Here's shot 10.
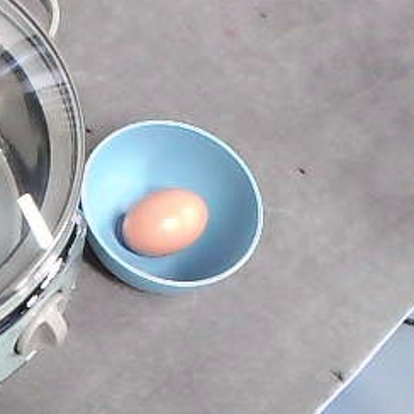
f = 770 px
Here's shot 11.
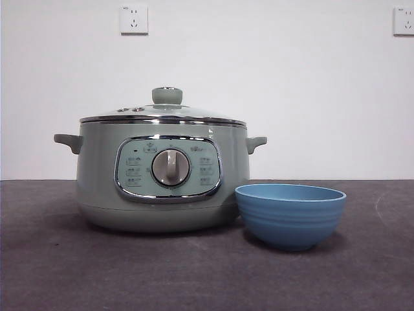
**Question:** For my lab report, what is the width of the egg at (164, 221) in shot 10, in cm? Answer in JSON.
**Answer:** {"estimate_cm": 5.4}

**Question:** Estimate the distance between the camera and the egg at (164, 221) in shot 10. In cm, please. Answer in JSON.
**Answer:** {"estimate_cm": 49.5}

